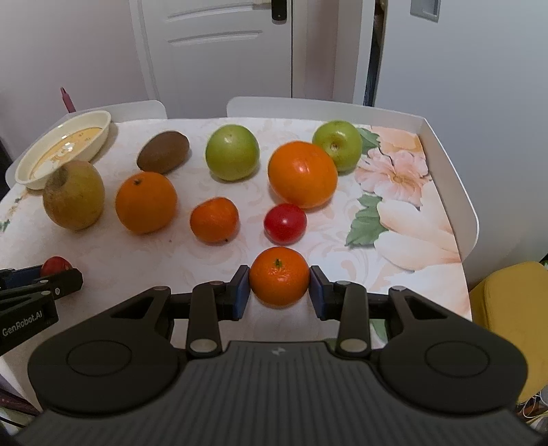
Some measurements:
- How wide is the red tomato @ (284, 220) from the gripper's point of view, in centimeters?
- I'd estimate 3.2 cm.
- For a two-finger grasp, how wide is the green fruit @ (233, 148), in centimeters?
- Maybe 5.3 cm.
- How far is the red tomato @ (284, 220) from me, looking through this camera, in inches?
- Close to 7.4 in.
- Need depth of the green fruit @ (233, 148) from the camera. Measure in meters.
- It's about 0.226 m away.
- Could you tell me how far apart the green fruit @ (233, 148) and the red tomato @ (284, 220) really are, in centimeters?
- Best guess: 8.7 cm.
